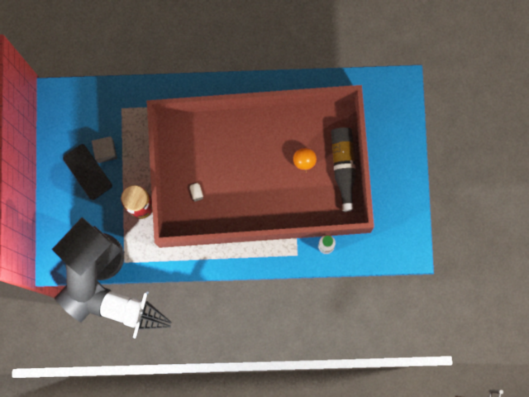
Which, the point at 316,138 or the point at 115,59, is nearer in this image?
the point at 316,138

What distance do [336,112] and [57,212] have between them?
85.0cm

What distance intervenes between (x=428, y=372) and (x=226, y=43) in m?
1.435

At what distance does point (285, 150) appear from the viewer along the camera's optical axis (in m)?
3.076

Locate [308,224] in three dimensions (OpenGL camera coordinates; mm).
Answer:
(125, -74, -3039)

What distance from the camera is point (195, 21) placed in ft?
13.411

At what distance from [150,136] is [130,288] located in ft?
3.589

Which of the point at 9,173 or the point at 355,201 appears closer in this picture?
the point at 9,173

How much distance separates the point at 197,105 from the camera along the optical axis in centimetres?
302.7

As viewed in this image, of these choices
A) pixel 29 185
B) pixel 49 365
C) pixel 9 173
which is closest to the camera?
pixel 9 173

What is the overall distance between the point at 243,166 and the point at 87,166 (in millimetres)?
448

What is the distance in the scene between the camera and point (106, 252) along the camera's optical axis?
2.882m

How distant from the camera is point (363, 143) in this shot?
2.954 metres

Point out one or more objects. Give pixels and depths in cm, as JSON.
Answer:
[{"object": "bottle", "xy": [344, 164], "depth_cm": 300.4}, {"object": "block", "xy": [104, 150], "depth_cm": 303.4}]

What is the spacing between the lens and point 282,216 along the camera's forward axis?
3.045m

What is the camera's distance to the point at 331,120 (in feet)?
10.127

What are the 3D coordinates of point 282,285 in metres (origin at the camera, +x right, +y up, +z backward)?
(0.065, -0.318, -3.917)

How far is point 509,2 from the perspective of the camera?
4.072 meters
